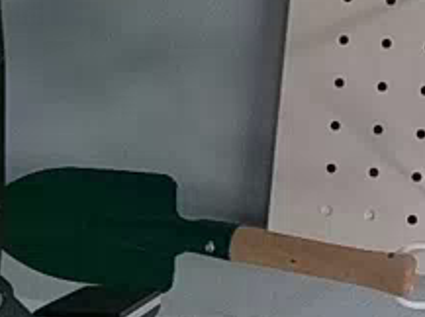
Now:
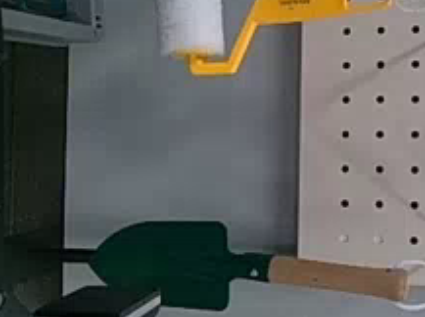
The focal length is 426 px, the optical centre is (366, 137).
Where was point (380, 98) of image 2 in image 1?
[387, 42]
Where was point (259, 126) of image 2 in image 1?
[230, 66]
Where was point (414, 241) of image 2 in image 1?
[412, 221]
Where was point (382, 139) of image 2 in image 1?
[385, 93]
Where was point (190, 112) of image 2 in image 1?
[145, 42]
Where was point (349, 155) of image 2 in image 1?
[342, 109]
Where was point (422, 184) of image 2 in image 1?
out of view
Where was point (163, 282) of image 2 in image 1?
[87, 250]
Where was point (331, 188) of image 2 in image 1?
[316, 148]
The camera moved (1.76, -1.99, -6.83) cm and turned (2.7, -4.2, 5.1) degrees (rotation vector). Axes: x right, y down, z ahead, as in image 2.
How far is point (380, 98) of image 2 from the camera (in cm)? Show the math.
Same point in image 1: (387, 42)
Lens distortion: small
With the camera's turn undone = (387, 42) rotated by (-2.7, 4.2, -5.1) degrees = (410, 60)
Parallax in y = 60 - 98 = -38 px
Pixels from centre = 60 - 137 = -77 px
Depth = (focal length * move down - pixels from centre * move ahead) / parallax = (426 * (-1.99) - (-77) * (-6.83)) / (-38) = (-847.74 - 525.91) / (-38) = -1373.65 / (-38) = 36.1 cm
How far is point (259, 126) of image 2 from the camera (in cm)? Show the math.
Same point in image 1: (230, 66)
Lens distortion: small
With the camera's turn undone = (230, 66) rotated by (-2.7, 4.2, -5.1) degrees = (260, 98)
Parallax in y = 98 - 126 = -28 px
Pixels from centre = 98 - 137 = -39 px
Depth = (focal length * move down - pixels from centre * move ahead) / parallax = (426 * (-1.99) - (-39) * (-6.83)) / (-28) = (-847.74 - 266.37) / (-28) = -1114.11 / (-28) = 39.8 cm
